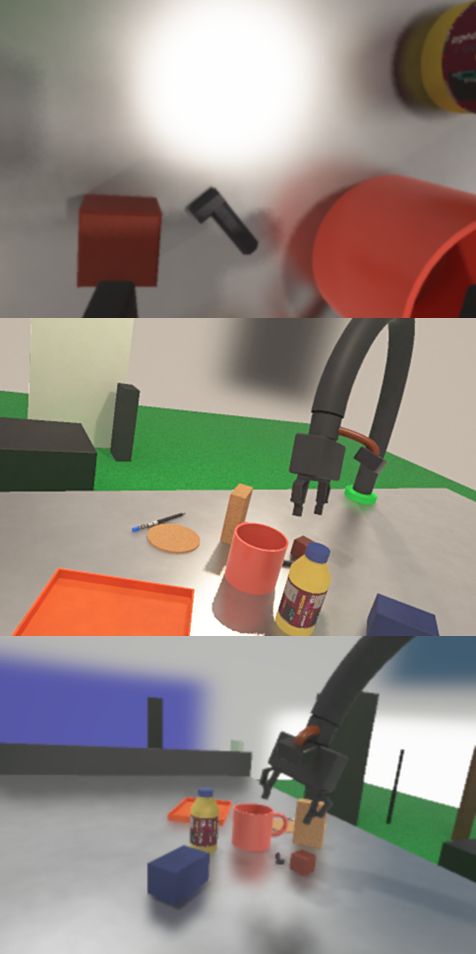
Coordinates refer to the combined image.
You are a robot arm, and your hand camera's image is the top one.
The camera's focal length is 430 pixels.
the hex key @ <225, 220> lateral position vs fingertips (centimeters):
left by 2.0
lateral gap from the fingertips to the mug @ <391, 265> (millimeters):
right by 44
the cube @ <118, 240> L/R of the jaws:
left
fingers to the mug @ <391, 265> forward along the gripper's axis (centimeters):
4.7
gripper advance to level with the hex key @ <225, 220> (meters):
0.087
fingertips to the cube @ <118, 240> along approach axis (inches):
2.1
